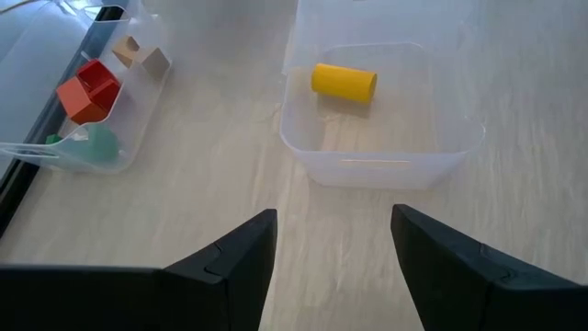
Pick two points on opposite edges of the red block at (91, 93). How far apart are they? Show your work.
Real size ≈ 6.9 cm
Opposite edges: (67, 115), (113, 74)
Size in pixels = √((113 − 67)² + (115 − 74)²) = 62 px
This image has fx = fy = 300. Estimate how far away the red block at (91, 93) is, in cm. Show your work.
Distance from the camera = focal length × real size / size in pixels = 300 × 6.9 / 62 = 33.4 cm
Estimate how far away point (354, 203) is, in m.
0.268
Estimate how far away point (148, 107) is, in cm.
35.0
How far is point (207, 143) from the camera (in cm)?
32.4
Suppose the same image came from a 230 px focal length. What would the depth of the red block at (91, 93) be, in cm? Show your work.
Distance from the camera = focal length × real size / size in pixels = 230 × 6.9 / 62 = 25.6 cm
